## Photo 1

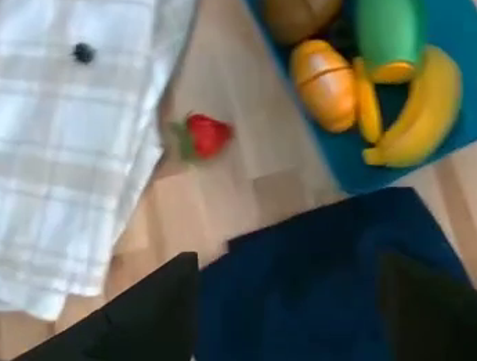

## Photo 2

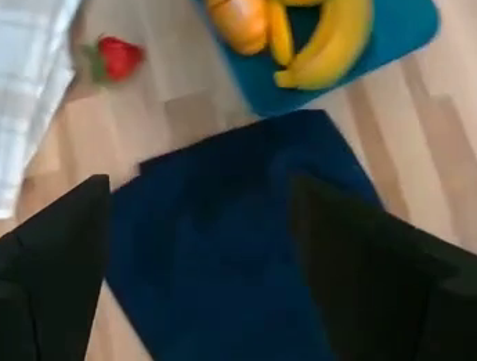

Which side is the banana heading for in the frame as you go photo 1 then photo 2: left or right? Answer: left
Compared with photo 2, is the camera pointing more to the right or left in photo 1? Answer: left
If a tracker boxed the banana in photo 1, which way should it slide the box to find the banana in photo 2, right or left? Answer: left
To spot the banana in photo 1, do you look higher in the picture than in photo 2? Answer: no
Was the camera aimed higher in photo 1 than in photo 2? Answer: yes
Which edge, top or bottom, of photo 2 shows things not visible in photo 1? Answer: bottom
